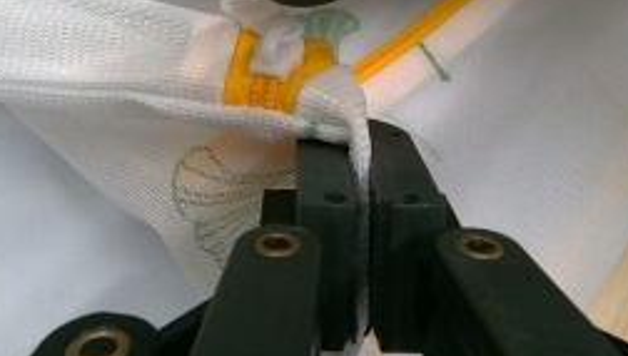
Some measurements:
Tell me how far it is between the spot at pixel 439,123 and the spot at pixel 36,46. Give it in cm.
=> About 10.3 cm.
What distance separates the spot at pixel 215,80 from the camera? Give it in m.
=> About 0.109 m.
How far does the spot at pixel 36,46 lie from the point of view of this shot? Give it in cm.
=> About 10.4 cm.
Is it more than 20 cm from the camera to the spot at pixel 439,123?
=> No.
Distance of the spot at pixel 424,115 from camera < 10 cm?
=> No.
